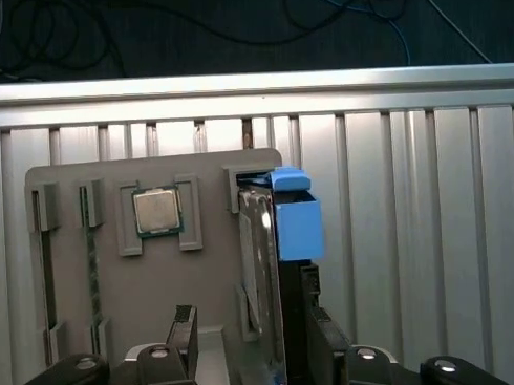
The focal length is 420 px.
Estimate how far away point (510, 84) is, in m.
0.360
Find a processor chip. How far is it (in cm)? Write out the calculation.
Location: (156, 206)
Edges: (154, 188), (160, 234)
Size in the image = √((160 − 154)² + (234 − 188)²) = 46 px
Real size ≈ 3.6 cm
Distance = focal length × real size ÷ size in the image = 420 × 3.6 ÷ 46 = 32.9 cm
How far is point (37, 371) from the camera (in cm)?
32.9
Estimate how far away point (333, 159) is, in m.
0.351
